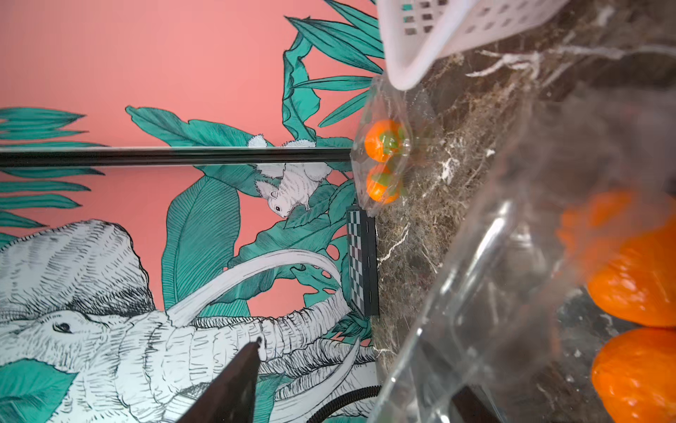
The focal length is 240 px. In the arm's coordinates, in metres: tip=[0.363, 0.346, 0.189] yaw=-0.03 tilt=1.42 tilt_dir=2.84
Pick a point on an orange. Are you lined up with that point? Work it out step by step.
Orange: pixel (386, 133)
Where the gripper would land, going straight down: (622, 321)
Gap right in the image ≈ -0.244 m
Gap up in the image ≈ 0.113 m
Image right, in the arm's axes = (cos(yaw), sin(yaw)) = (cos(-0.03), sin(-0.03)) = (1.000, -0.030)
Image up, in the arm's axes = (-sin(yaw), cos(yaw)) = (0.030, 1.000)
Move = gap right · image right + gap up · image up = -0.244 · (1.000, -0.030) + 0.113 · (0.030, 1.000) = (-0.241, 0.120) m
New position = tip + move = (0.363, 0.346) + (-0.241, 0.120) = (0.122, 0.466) m
Distance to move = √((-0.241)² + 0.120²) = 0.269 m
Lined up (within 0.02 m)? 0.269 ≥ 0.02, so no
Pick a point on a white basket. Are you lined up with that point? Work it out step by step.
White basket: pixel (419, 32)
Where the gripper would land, going straight down: (622, 321)
Gap right in the image ≈ -0.110 m
Gap up in the image ≈ 0.165 m
Image right, in the arm's axes = (cos(yaw), sin(yaw)) = (cos(-0.03), sin(-0.03)) = (1.000, -0.030)
Image up, in the arm's axes = (-sin(yaw), cos(yaw)) = (0.030, 1.000)
Move = gap right · image right + gap up · image up = -0.110 · (1.000, -0.030) + 0.165 · (0.030, 1.000) = (-0.105, 0.168) m
New position = tip + move = (0.363, 0.346) + (-0.105, 0.168) = (0.258, 0.514) m
Distance to move = √((-0.105)² + 0.168²) = 0.198 m
Lined up (within 0.02 m)? 0.198 ≥ 0.02, so no
